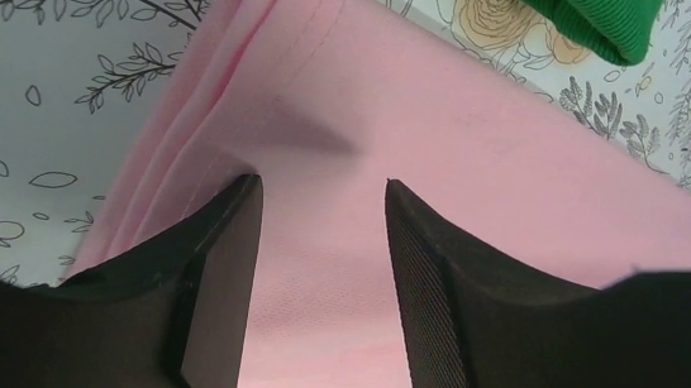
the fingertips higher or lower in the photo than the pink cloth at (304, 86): Lower
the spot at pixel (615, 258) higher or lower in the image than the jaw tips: Lower
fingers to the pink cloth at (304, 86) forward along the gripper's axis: 1.5cm
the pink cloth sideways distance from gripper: Left 0.4cm
